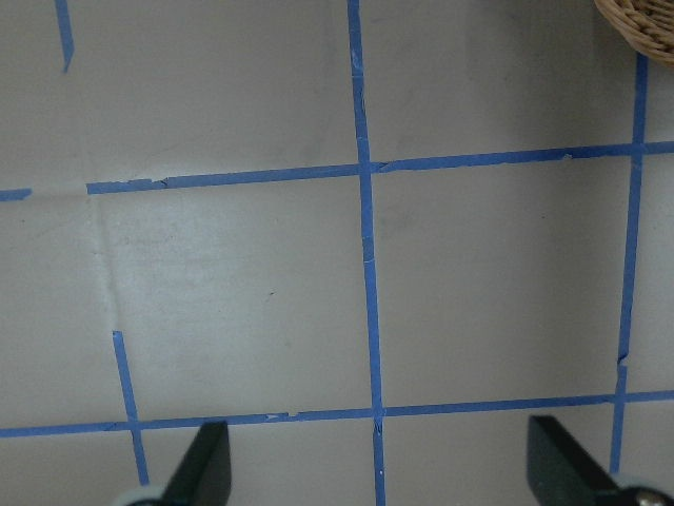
Estimate the real-world distance between the spot at [46, 358] and the spot at [457, 396].
a. 1.9 inches
b. 3.8 inches
c. 15.9 inches
d. 7.8 inches
c
Estimate the real-world distance between the spot at [7, 245] and the spot at [212, 163].
a. 8.2 inches
b. 12.1 inches
a
Estimate the real-world distance between the spot at [68, 355] and the spot at [213, 237].
a. 7.5 inches
b. 4.8 inches
c. 11.6 inches
d. 18.1 inches
a
